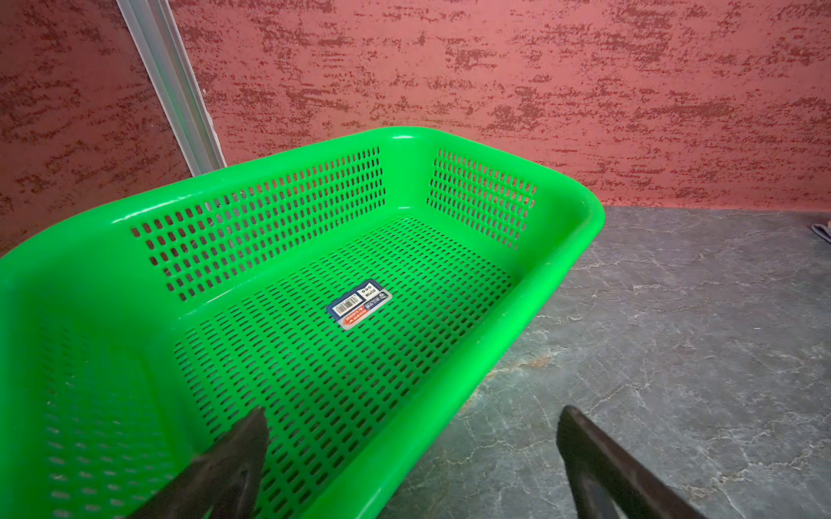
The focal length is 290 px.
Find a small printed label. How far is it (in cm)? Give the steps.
Pixel: (353, 307)
Endpoints: (335, 320), (381, 287)
Size in pixels = sqrt((381 - 335)^2 + (320 - 287)^2) = 57 px
Physical size: about 5.2 cm
Depth = focal length * physical size / size in pixels = 290 * 5.2 / 57 = 26.5 cm
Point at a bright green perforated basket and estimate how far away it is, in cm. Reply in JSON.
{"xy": [169, 325], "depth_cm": 24.2}
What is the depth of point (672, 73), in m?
0.36
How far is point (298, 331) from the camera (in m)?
0.25
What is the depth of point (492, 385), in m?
0.23
